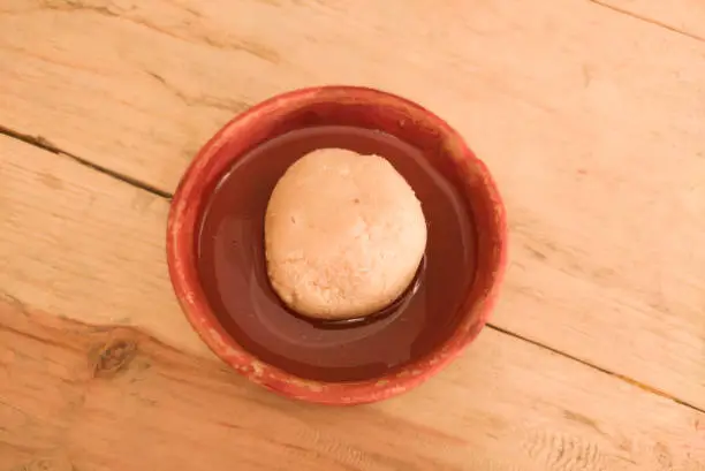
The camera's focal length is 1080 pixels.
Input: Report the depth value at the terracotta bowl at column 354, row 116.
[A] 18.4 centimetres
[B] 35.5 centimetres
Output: B
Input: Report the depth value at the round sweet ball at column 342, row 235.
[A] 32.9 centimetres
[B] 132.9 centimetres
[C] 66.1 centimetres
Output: A
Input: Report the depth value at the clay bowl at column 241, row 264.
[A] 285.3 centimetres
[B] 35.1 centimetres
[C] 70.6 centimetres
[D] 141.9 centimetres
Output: B
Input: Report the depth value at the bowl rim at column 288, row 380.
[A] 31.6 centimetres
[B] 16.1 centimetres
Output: A
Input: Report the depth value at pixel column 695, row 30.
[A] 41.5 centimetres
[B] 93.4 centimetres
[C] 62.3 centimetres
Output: A
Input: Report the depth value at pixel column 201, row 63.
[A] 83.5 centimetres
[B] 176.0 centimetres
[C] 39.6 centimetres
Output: C
